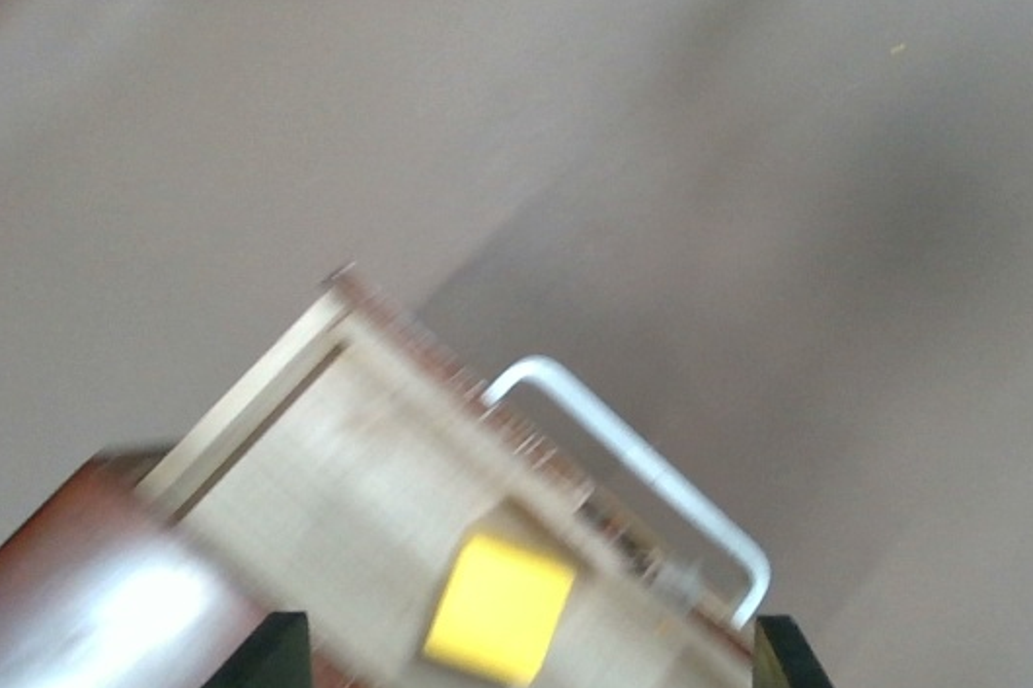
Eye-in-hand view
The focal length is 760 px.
| the yellow block at (x=505, y=595) - width | 2.0 in |
